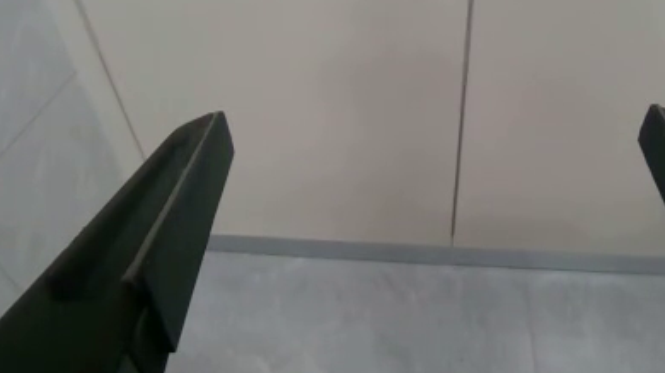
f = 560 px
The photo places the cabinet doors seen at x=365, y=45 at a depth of 21.8 inches.
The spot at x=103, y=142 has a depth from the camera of 26.7 inches.
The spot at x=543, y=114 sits 23.1 inches from the camera.
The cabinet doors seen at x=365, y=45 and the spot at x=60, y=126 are 13.1 inches apart.
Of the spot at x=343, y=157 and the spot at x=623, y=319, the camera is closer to the spot at x=343, y=157.
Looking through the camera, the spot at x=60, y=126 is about 24.2 inches away.
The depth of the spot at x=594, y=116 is 22.8 inches.
